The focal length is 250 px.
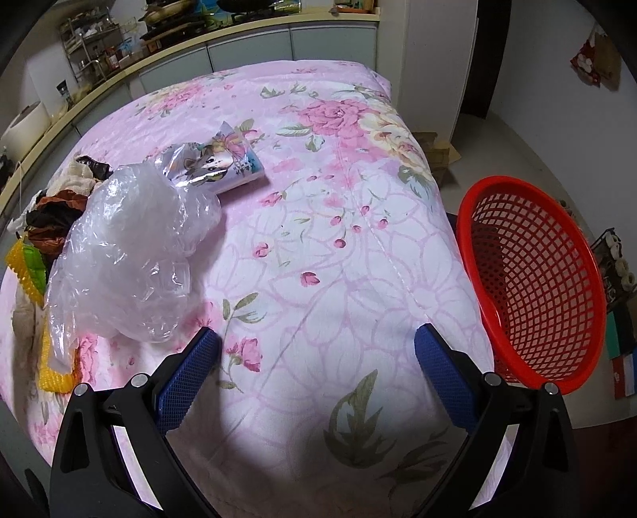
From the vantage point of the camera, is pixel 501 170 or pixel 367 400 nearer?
pixel 367 400

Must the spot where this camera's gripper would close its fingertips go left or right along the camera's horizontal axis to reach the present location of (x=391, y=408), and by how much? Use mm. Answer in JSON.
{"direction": "right", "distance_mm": 31}

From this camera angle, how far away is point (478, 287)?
125 millimetres

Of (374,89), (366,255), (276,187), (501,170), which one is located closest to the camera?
(366,255)

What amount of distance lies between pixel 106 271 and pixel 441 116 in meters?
1.19

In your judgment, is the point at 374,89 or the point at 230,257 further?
the point at 374,89

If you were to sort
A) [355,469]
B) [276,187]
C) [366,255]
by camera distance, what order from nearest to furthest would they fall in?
[355,469]
[366,255]
[276,187]

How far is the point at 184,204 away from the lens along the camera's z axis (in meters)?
0.11

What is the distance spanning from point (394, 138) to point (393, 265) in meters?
0.13

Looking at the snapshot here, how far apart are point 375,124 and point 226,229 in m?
0.16

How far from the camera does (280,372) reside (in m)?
0.10

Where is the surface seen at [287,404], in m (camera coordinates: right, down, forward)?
(-0.012, 0.061, 0.092)

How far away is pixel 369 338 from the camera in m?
0.10

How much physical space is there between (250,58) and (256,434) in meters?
1.20

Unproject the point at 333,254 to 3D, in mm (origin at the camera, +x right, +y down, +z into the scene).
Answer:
(9, -4, 125)

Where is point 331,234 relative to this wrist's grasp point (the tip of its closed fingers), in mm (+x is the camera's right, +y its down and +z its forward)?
(7, -51, 3)

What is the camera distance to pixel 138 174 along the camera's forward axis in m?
0.09

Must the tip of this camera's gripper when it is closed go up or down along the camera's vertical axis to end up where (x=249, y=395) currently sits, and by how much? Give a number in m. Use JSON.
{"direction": "down", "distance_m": 0.022}

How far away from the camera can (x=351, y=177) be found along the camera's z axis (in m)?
0.15

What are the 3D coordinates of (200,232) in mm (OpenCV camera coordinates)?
(-61, -16, 120)

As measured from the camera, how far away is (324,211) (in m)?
0.14

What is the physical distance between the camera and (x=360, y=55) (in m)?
0.80

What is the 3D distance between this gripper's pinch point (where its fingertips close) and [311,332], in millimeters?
25

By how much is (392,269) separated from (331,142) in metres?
0.12

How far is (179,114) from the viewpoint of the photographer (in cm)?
25.8

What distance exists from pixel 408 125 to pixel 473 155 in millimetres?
709

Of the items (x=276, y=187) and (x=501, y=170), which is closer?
(x=276, y=187)
